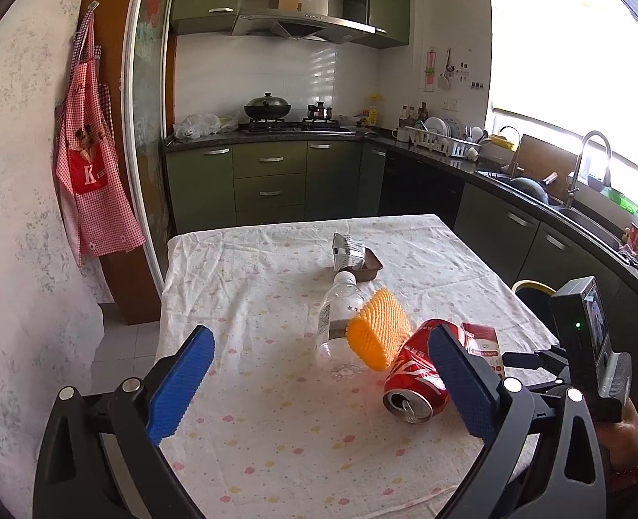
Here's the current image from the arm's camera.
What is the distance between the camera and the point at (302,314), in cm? I'd estimate 35.5 cm.
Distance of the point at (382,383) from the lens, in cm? Looks like 26.8 cm.
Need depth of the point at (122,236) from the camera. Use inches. Maybe 30.6 in.
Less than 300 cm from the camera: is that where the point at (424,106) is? yep
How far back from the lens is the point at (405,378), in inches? The point at (405,378) sits about 8.5 in away.
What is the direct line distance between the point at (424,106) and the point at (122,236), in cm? Around 198.5 cm.
